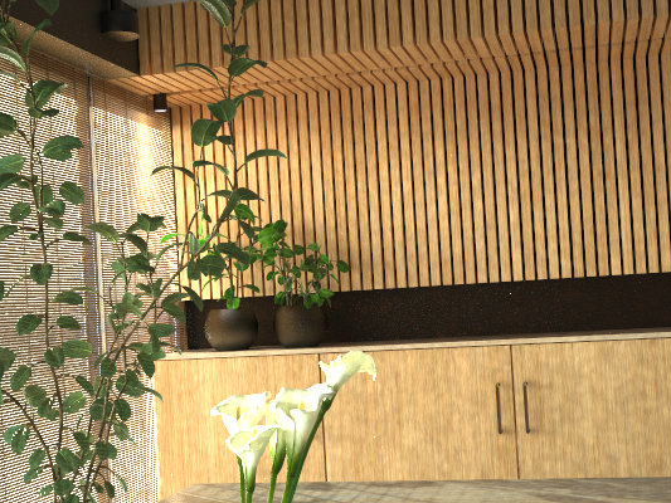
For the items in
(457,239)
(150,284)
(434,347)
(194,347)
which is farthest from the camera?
(194,347)

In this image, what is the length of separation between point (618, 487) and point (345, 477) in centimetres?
384

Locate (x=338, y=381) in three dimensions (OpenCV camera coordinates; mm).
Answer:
(4, 234, 2002)

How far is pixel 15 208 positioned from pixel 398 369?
2.81 m

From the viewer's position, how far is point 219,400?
7.42 m

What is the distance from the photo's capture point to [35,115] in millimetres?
4910

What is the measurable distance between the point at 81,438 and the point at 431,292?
10.5 feet

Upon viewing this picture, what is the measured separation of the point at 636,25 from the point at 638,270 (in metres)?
1.70

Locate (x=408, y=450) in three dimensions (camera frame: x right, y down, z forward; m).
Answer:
(0.47, 1.28, 7.12)

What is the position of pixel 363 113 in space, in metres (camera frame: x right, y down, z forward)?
(0.19, -0.97, 7.94)

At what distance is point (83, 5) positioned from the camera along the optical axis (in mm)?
6340

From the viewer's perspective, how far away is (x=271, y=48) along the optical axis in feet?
22.6

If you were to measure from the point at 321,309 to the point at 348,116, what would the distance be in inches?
55.3

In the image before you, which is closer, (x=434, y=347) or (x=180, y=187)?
(x=434, y=347)

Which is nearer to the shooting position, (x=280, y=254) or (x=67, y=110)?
(x=67, y=110)

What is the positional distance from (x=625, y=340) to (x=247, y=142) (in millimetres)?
3003

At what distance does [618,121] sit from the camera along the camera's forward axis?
295 inches

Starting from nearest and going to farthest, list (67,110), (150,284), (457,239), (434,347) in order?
1. (150,284)
2. (67,110)
3. (434,347)
4. (457,239)

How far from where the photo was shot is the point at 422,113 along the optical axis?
7786mm

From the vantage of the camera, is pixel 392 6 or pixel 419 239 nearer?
pixel 392 6

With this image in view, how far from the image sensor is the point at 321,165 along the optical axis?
798cm

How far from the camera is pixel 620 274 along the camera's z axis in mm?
7645

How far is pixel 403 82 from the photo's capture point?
307 inches
